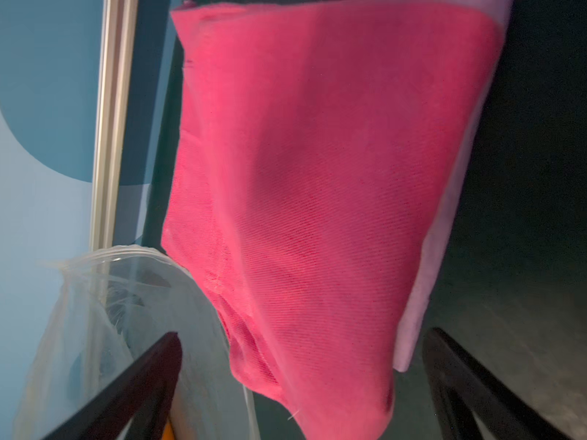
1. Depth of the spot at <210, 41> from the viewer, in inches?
5 inches
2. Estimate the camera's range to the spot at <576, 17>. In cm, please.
11 centimetres
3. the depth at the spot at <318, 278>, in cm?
13 centimetres
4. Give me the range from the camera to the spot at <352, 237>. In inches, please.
5 inches
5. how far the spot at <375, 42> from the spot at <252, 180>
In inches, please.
3 inches
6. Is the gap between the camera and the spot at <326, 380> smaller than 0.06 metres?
no
